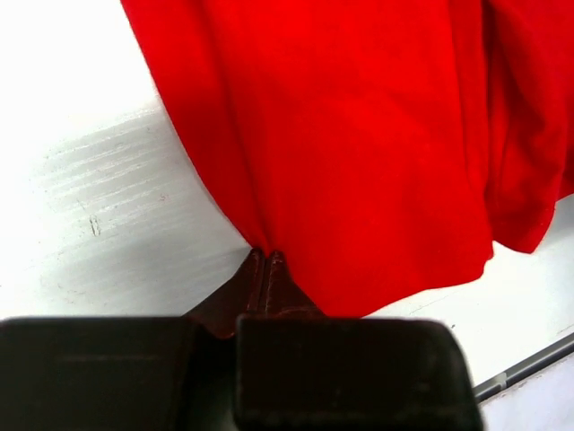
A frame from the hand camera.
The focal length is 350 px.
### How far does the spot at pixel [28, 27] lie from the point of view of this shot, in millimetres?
98

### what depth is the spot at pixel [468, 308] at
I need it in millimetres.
208

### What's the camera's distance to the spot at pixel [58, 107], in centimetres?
10.7

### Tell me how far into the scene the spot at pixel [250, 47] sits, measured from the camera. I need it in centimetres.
11.6

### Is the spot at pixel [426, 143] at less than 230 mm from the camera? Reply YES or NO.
YES

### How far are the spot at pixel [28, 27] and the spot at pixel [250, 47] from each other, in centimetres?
6.4

